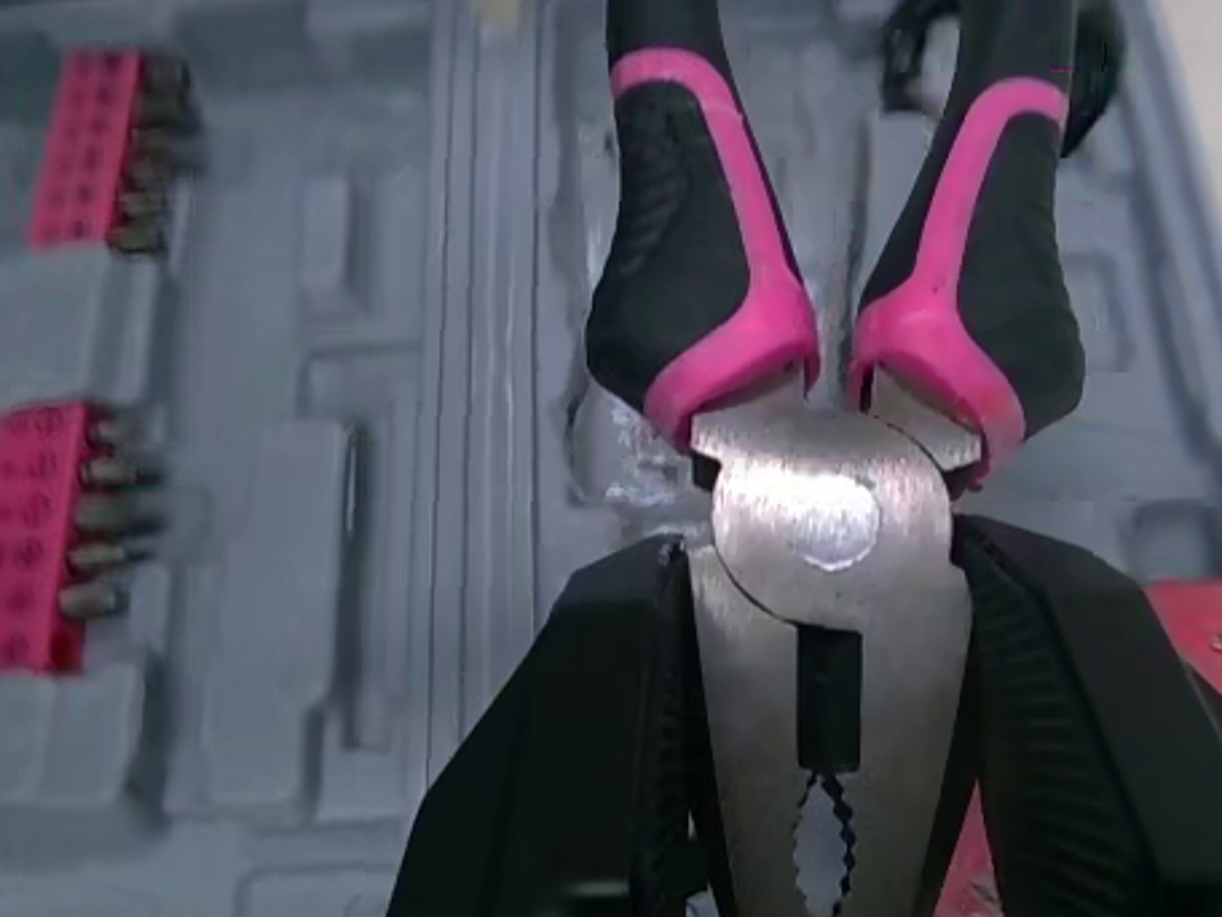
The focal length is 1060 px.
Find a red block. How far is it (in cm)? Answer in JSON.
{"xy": [14, 626], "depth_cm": 17.8}
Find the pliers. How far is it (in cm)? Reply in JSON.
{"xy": [829, 585], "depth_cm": 8.3}
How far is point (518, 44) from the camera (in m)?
0.212
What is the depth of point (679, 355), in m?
0.088
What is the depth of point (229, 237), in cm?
21.5
